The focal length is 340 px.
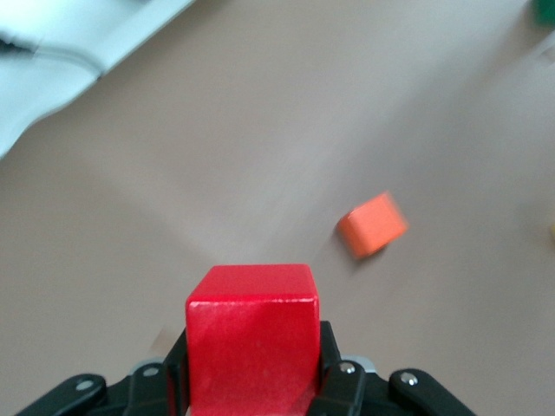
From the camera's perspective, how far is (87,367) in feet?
1.111

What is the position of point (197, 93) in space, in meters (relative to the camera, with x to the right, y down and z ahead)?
(-0.108, -0.154, 0.435)

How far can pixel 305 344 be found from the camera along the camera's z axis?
0.411 ft

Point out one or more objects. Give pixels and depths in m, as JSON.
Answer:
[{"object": "red block", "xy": [251, 338], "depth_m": 0.125}]

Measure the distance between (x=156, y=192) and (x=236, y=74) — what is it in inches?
7.54

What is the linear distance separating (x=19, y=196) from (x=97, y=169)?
86 millimetres

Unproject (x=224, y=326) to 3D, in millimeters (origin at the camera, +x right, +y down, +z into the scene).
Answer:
(-21, 43, 126)

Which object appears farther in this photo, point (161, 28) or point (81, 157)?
point (161, 28)

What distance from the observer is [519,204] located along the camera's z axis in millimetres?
460

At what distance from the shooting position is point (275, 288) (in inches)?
5.33

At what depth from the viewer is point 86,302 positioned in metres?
0.354

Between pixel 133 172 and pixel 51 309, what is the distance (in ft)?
0.559

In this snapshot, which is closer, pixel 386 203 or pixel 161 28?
pixel 386 203

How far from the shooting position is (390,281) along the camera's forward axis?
407 mm

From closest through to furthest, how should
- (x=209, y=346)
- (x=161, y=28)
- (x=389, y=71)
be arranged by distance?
(x=209, y=346) → (x=161, y=28) → (x=389, y=71)

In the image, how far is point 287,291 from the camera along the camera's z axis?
0.130 metres

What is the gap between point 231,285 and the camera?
0.139 metres

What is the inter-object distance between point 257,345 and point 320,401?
40mm
